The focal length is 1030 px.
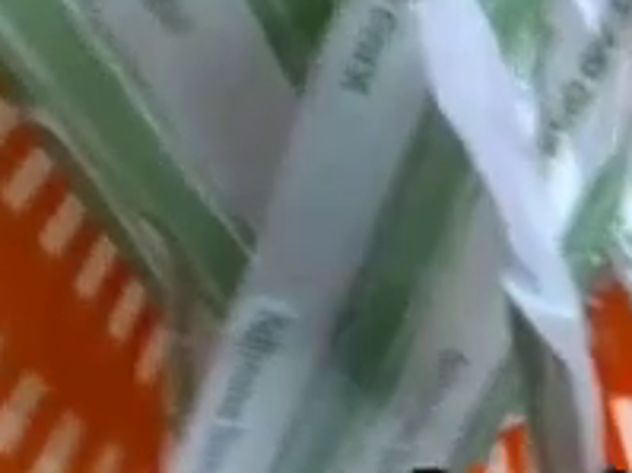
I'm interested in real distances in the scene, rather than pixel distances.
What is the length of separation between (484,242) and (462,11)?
2.3 centimetres

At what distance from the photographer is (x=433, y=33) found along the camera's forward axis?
0.293ft

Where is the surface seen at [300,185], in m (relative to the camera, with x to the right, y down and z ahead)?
(-0.001, -0.005, 0.098)

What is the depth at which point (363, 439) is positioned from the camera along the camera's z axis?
109 mm

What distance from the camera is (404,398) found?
10.7cm

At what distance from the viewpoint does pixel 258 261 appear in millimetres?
100

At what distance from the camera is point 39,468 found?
0.361ft

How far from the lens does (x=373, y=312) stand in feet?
0.338

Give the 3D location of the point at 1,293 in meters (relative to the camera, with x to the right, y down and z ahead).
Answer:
(-0.032, 0.006, 0.111)

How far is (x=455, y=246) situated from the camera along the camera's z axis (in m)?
0.100

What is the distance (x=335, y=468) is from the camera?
0.358 feet

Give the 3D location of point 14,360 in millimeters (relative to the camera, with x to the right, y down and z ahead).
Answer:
(-31, 13, 110)

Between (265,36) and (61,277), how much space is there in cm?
3.8

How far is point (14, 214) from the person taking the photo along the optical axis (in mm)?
115
